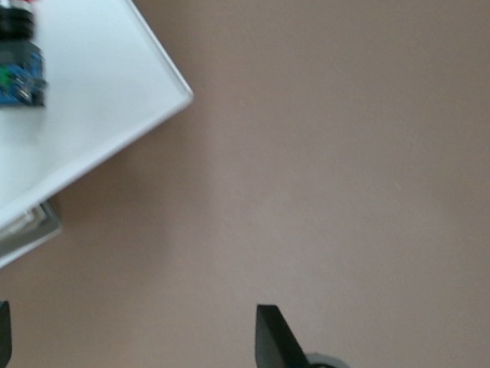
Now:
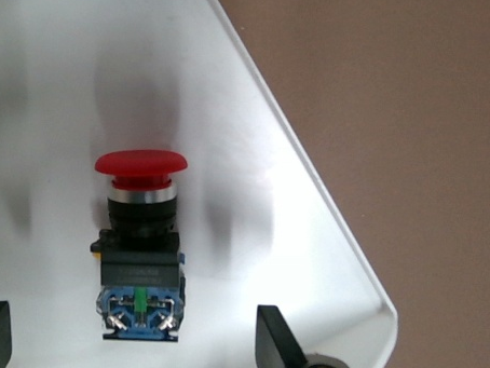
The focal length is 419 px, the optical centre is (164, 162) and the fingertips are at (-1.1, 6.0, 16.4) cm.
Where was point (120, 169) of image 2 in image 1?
out of view
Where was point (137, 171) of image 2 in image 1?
out of view
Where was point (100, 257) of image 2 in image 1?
out of view
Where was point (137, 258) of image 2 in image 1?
out of view
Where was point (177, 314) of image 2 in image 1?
[29, 86]
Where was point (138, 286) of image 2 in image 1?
[0, 65]
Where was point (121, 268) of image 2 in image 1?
out of view
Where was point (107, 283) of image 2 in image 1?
out of view
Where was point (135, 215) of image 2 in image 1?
out of view
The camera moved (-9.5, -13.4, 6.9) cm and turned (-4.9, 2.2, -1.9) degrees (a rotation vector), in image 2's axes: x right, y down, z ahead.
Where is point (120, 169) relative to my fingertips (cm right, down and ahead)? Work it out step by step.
Same point in image 1: out of view, so can't triangulate
Depth by eye ≈ 16.7 cm
Right of the camera = (x - centre x) * depth / focal length = (120 - 164) * 16.7 / 419 = -1.8 cm
Down from the camera = (y - centre y) * depth / focal length = (169 - 162) * 16.7 / 419 = 0.3 cm
From the fingertips = (right, down, depth) - fingertips = (-1.8, 0.3, 16.7) - (-1.1, 6.0, 16.4) = (-0.7, -5.7, 0.3) cm
Between the fingers? no
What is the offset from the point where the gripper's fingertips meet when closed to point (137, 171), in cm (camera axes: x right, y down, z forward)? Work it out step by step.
Same point in image 1: out of view, so can't triangulate
Depth by eye ≈ 16.7 cm
Right of the camera = (x - centre x) * depth / focal length = (137 - 164) * 16.7 / 419 = -1.1 cm
Down from the camera = (y - centre y) * depth / focal length = (171 - 162) * 16.7 / 419 = 0.4 cm
From the fingertips = (right, down, depth) - fingertips = (-1.1, 0.4, 16.7) - (-1.1, 6.0, 16.4) = (0.0, -5.6, 0.3) cm
Between the fingers? no
